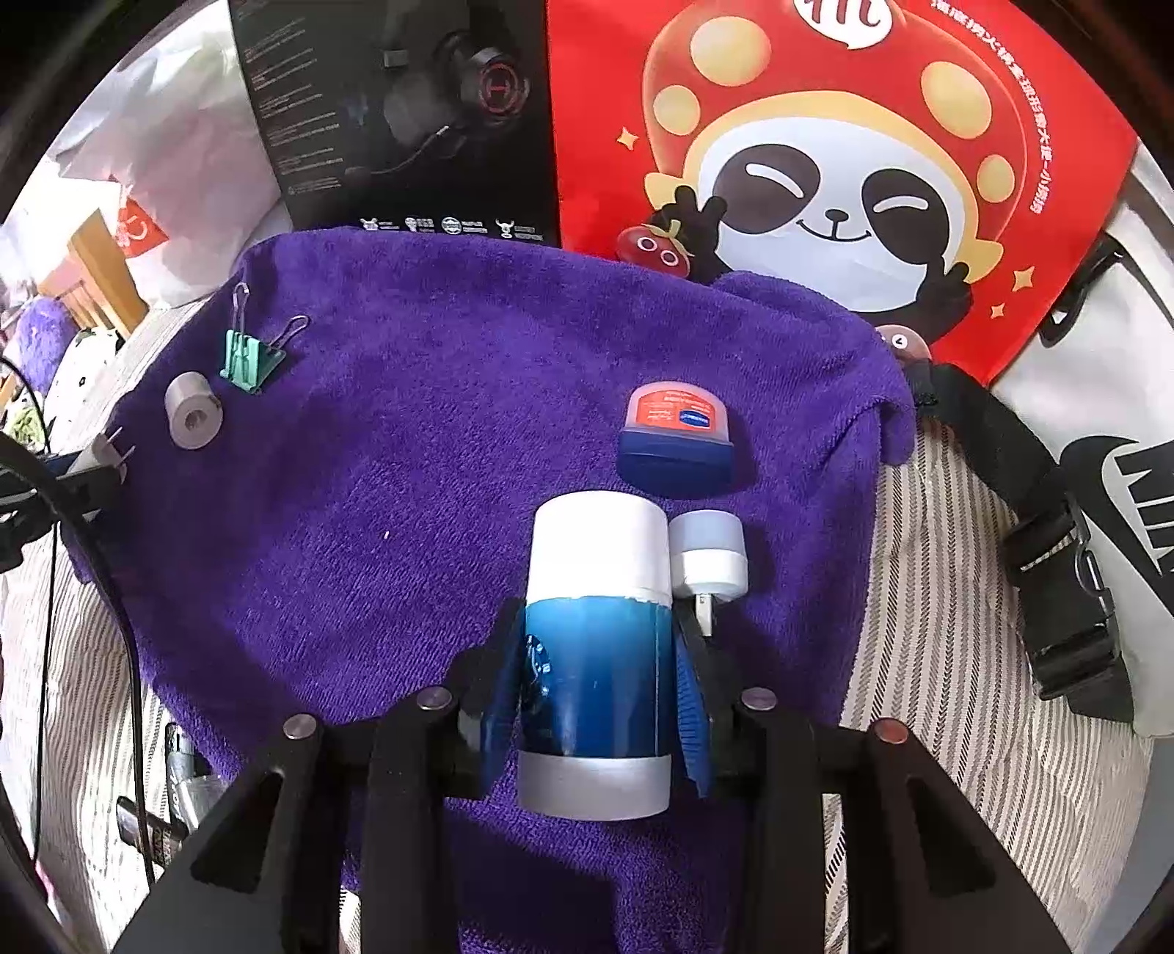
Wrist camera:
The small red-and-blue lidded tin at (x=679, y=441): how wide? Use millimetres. 35
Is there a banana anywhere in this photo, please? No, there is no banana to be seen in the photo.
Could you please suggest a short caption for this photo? Gripper holding a blue-and-white container
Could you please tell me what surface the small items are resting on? They are resting on a fuzzy purple cloth spread over striped fabric.
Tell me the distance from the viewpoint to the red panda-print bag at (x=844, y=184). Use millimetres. 114
